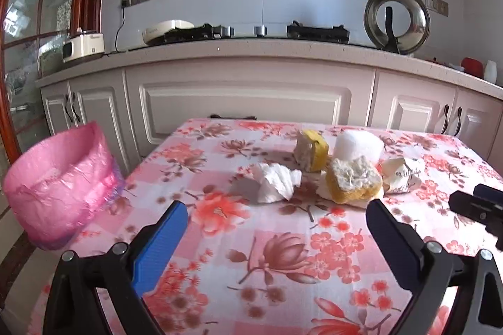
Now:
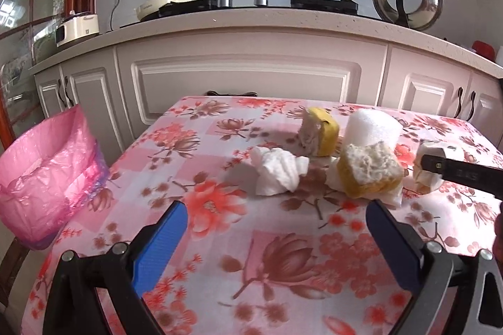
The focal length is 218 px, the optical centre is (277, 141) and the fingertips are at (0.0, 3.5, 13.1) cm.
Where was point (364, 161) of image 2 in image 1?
[347, 172]
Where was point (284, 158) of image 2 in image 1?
[281, 171]
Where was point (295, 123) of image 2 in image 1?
[291, 144]
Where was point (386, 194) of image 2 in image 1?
[368, 200]
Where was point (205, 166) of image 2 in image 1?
[213, 179]
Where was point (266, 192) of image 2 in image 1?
[266, 199]
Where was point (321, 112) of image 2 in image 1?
[312, 133]
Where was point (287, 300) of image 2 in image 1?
[285, 284]
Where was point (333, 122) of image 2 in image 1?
[323, 142]
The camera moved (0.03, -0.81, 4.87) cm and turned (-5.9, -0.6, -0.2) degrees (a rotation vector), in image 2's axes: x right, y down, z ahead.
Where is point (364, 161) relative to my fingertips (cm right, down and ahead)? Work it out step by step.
In image 1: (347, 172)
Lens distortion: too large to triangulate
Depth by eye ≈ 20.3 cm
Right of the camera ≈ 8.6 cm
Down from the camera ≈ 2.0 cm
From the fingertips = (right, down, depth) − fingertips = (8.6, 2.0, 20.3) − (0.0, 3.5, 13.1) = (8.6, -1.5, 7.2) cm
Between the fingers? no
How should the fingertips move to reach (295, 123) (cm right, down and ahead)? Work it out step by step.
In image 1: (291, 144)
Lens distortion: small
Without the rotation = (291, 144) rotated by (5.9, 0.6, 0.2) degrees = (293, 122)
Shift in x = 293 − 295 = -2 px, too small to triangulate
Depth by eye ≈ 38.4 cm
Right of the camera = (x − centre x) × depth ÷ focal length = (295 − 277) × 38.4 ÷ 218 = 3.2 cm
Down from the camera = (y − centre y) × depth ÷ focal length = (123 − 141) × 38.4 ÷ 218 = -3.2 cm
From the fingertips = (right, down, depth) − fingertips = (3.2, -3.2, 38.4) − (0.0, 3.5, 13.1) = (3.2, -6.7, 25.3) cm
Between the fingers? no
